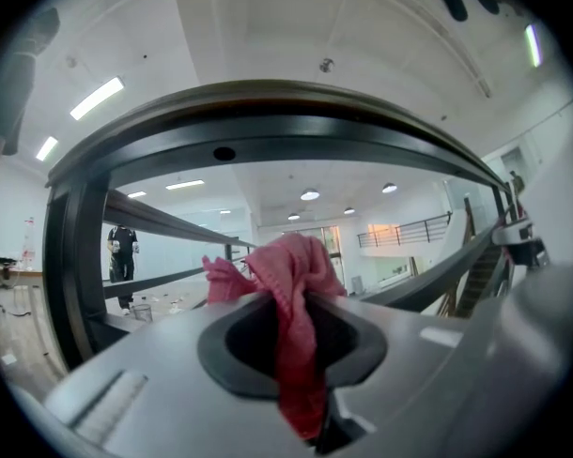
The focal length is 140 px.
whats closer to the camera the surface at (307, 281) or the surface at (304, 164)

surface at (307, 281)

the surface at (378, 289) or the surface at (174, 245) nearer to camera

surface at (174, 245)

From this vantage point, how far off is the surface at (374, 231) in feet?

20.6

depth check: the surface at (395, 199) vs the surface at (358, 233), which is farther

surface at (358, 233)

Distance of the surface at (374, 231) relative to the surface at (395, 199) in feet?

6.2

Give the 3D distance separating the surface at (358, 233) and the surface at (307, 281). Measure in feet.

26.5

